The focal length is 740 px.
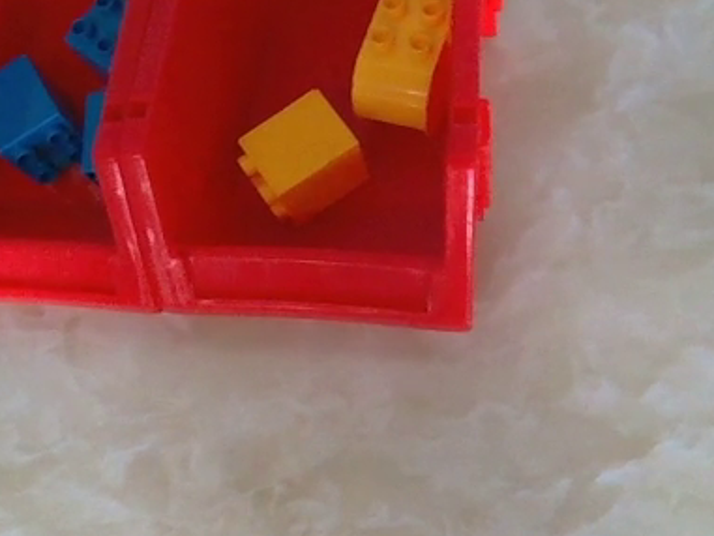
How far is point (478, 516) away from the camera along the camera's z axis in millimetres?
267

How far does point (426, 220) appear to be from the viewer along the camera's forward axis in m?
0.31

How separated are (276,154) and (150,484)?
14.1 cm

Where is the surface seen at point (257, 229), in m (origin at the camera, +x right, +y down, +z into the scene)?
(-0.042, -0.016, 0.320)

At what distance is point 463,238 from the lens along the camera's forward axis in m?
0.24

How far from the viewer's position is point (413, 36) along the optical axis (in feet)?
0.95

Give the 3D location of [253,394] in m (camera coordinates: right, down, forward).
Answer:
(-0.042, 0.052, 0.301)

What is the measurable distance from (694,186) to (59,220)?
277mm

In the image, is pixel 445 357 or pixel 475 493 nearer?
pixel 475 493

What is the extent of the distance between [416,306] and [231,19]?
148 mm

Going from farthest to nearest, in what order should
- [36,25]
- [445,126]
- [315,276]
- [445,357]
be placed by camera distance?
[36,25] → [445,126] → [445,357] → [315,276]

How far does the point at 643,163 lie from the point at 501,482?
14.3 cm

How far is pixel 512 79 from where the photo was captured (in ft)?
1.07

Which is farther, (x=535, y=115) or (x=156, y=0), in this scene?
(x=535, y=115)

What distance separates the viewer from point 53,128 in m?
0.33

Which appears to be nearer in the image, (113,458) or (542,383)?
(542,383)

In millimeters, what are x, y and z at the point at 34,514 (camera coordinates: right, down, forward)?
(-132, 101, 303)

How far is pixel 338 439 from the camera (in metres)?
0.29

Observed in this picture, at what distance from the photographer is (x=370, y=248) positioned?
309mm

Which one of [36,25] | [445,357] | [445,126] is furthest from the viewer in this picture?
[36,25]

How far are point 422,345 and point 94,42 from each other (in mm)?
189

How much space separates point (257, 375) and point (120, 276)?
0.07m

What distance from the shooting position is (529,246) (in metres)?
0.30
